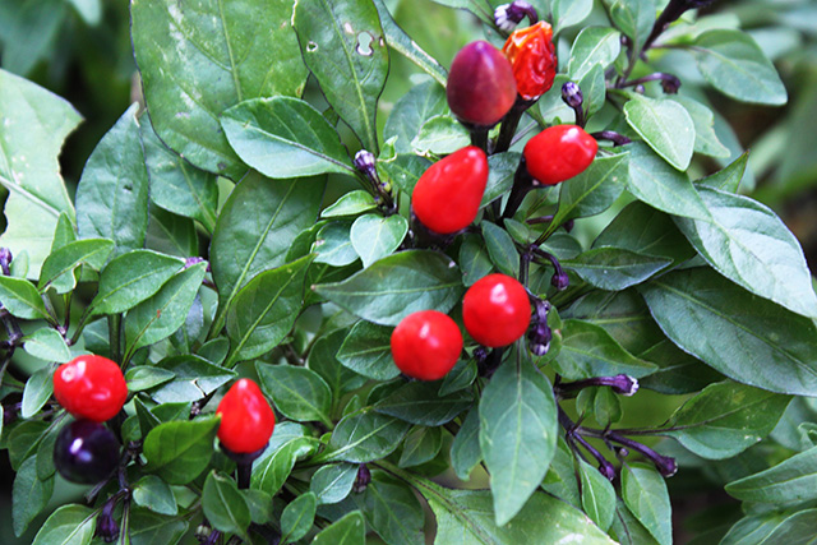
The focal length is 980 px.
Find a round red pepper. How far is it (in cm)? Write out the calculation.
Pixel: (451, 190)
Opposite edges: (427, 226), (480, 149)
Span in pixels = √((480 - 427)² + (226 - 149)²) = 93 px
Actual span ≈ 2.0 cm
Distance = focal length × actual span / span in pixels = 980 × 2.0 / 93 = 21.1 cm
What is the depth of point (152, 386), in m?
0.240
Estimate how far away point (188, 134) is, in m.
0.262
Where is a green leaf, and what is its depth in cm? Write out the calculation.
Pixel: (516, 434)
Opposite edges: (509, 520), (521, 354)
Span in pixels = √((521 - 509)² + (520 - 354)²) = 166 px
Actual span ≈ 3.5 cm
Distance = focal length × actual span / span in pixels = 980 × 3.5 / 166 = 20.7 cm
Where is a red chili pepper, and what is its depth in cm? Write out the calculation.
Pixel: (532, 59)
Opposite edges: (532, 26), (532, 98)
Span in pixels = 98 - 26 = 72 px
Actual span ≈ 1.6 cm
Distance = focal length × actual span / span in pixels = 980 × 1.6 / 72 = 21.8 cm
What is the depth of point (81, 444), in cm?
20.9
